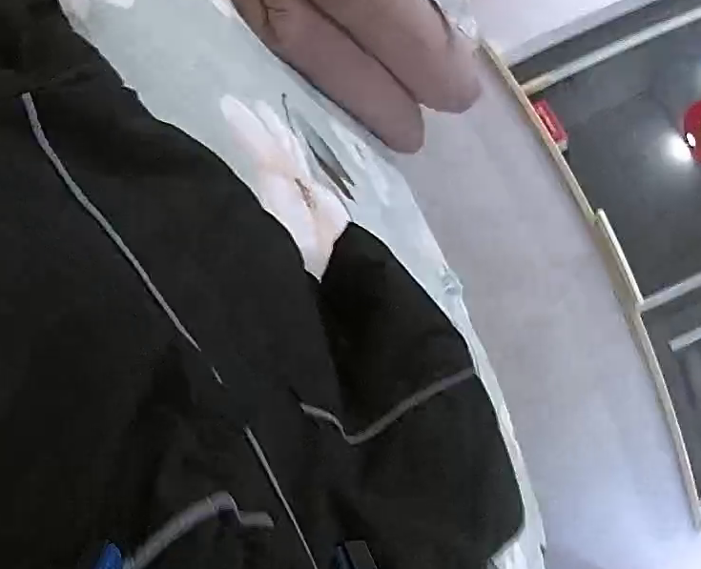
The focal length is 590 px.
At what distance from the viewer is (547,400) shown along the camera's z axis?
170.3 cm

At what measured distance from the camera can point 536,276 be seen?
1760 millimetres

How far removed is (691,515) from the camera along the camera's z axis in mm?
1486

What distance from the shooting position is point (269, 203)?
0.431 m

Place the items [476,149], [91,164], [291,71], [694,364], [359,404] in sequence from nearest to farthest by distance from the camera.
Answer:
[91,164] → [359,404] → [291,71] → [694,364] → [476,149]

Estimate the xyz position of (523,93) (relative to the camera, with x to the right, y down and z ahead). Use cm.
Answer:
(58.6, -64.2, 184.2)

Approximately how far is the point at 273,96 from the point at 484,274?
1.295 metres

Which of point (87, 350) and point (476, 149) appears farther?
point (476, 149)

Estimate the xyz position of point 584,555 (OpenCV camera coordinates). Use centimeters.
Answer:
(75.7, 77.7, 158.3)

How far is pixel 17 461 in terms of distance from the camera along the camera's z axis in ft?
0.402

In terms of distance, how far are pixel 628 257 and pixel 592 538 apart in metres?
0.861

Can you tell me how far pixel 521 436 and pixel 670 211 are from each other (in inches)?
34.88

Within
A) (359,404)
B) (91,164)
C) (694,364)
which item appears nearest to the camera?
(91,164)

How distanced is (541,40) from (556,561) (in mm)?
1688

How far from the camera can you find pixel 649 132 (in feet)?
5.808

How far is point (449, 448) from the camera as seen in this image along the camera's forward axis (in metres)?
0.326

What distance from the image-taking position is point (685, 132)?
5.692 ft

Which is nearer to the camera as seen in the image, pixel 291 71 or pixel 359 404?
pixel 359 404

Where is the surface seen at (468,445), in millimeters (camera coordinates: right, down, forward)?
(71, 90, 331)

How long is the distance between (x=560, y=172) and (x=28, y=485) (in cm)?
185.8

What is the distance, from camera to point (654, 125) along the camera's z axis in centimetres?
176.8

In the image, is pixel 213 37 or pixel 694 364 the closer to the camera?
pixel 213 37

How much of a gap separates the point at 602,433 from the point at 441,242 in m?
0.762
